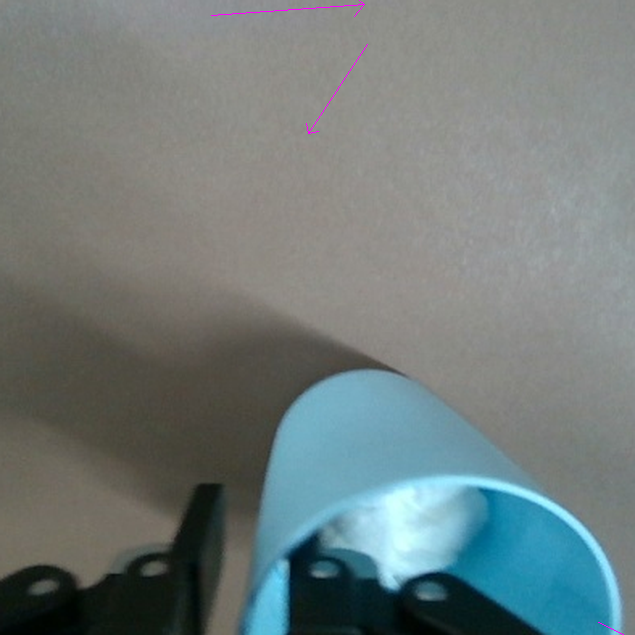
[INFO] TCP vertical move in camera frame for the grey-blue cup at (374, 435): Up.
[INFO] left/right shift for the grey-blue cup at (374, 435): Right 2.8 cm.
